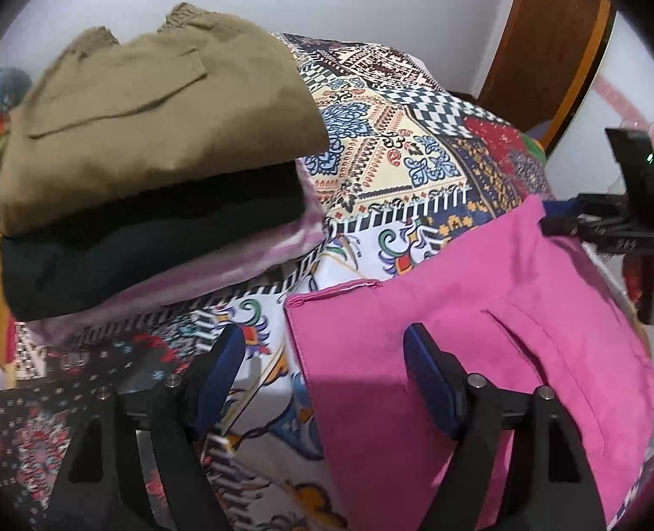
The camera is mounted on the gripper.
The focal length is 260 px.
Q: Let me know the depth of the surface at (381, 93). Tell me briefly.
A: 284 millimetres from the camera.
Q: Measure the surface at (495, 341) to the surface at (176, 162), straight line. Answer in a sentence.
A: My estimate is 182 millimetres.
Q: What's the depth to the surface at (435, 50)? Answer in a sentence.
A: The depth is 1255 millimetres.
Q: The surface at (435, 50) from the surface at (381, 93), distance? Answer in a sentence.
A: They're about 1746 millimetres apart.
Q: Does the surface at (345, 251) lie farther from the camera than the surface at (495, 341)? (yes/no)
A: yes
Q: Estimate depth: the surface at (176, 162). Tell me briefly.
A: Approximately 92 millimetres.
